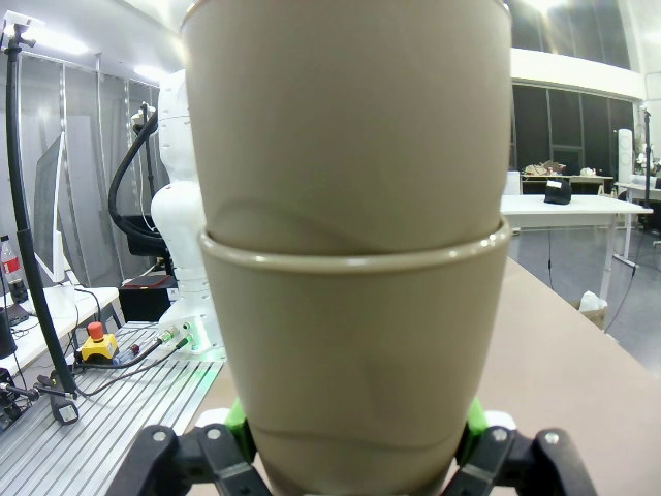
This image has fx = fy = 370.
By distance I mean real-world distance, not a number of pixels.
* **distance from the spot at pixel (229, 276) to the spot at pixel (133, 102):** 5155 mm
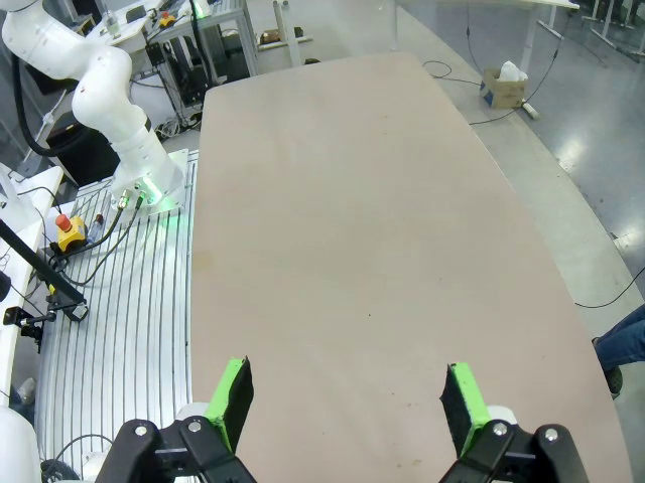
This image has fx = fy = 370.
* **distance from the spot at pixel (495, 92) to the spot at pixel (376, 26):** 1770 mm
